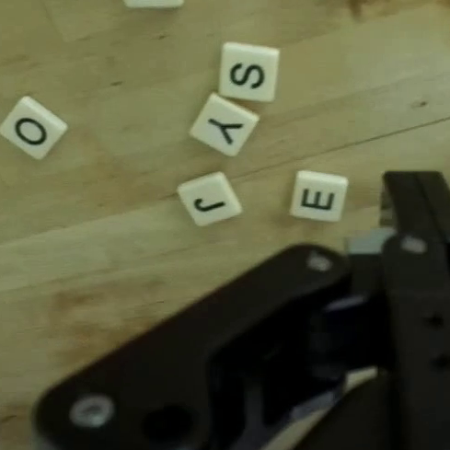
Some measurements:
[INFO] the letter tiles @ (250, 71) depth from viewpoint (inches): 9.0
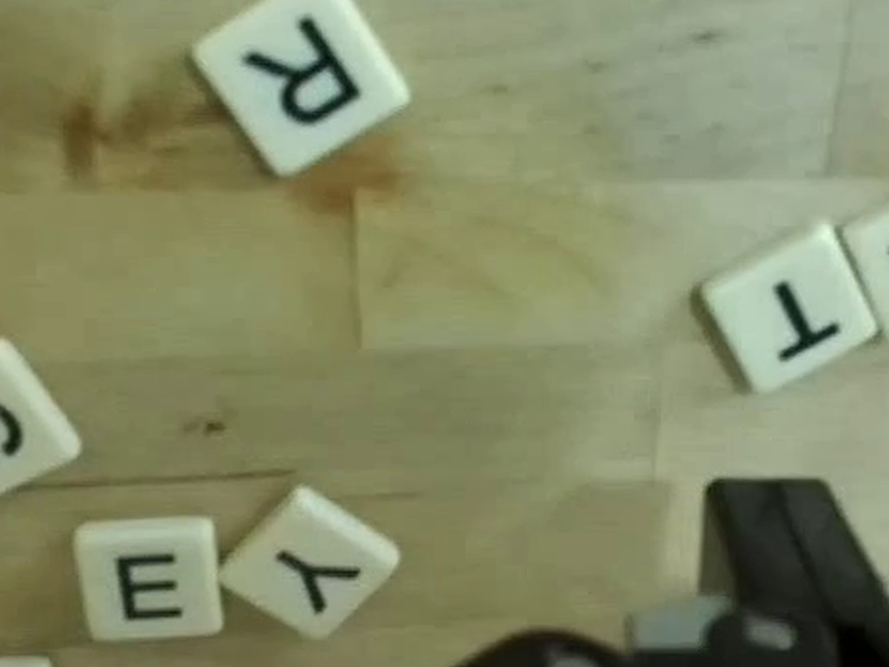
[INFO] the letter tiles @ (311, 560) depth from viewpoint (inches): 7.8
